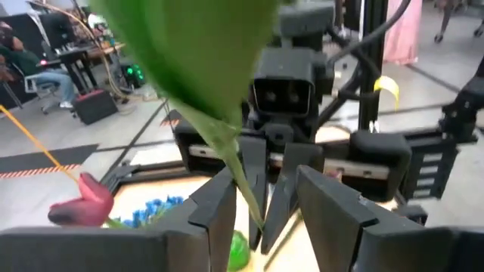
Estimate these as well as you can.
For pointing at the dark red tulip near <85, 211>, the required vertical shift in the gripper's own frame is down.
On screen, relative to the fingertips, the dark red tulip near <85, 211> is lower.
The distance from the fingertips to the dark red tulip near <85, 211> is 18 cm.
